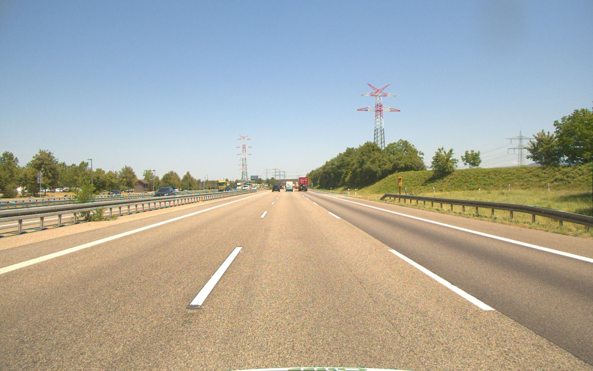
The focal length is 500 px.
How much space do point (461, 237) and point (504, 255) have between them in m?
3.75

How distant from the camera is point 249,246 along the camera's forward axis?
40.9 feet

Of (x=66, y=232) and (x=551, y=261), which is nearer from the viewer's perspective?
(x=551, y=261)

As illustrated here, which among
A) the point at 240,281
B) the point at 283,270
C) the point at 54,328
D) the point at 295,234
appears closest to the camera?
the point at 54,328

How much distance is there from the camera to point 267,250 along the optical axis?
11.8m

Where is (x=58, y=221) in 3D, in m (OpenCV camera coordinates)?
(-10.32, 1.57, 21.20)

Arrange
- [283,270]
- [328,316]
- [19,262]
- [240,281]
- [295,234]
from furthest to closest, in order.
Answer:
[295,234] → [19,262] → [283,270] → [240,281] → [328,316]

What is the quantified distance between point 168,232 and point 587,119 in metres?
17.8

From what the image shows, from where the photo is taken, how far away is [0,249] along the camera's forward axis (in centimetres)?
1162

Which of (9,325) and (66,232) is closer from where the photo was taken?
(9,325)

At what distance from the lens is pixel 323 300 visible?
21.8 feet

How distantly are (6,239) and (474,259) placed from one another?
40.1 ft

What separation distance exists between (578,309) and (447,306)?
1657 millimetres

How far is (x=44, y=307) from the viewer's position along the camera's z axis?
6229 millimetres

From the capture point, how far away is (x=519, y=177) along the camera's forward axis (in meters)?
67.2

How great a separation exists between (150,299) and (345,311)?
263 cm

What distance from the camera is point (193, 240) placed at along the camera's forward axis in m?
13.7

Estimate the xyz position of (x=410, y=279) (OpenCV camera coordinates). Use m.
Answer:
(1.78, 1.52, 8.16)

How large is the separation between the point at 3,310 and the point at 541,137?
74.7m

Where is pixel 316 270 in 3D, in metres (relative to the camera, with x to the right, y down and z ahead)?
(0.27, 1.51, 9.04)

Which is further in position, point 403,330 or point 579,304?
point 579,304

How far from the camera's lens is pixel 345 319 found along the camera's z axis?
5847 millimetres

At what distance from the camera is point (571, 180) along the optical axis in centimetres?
5987
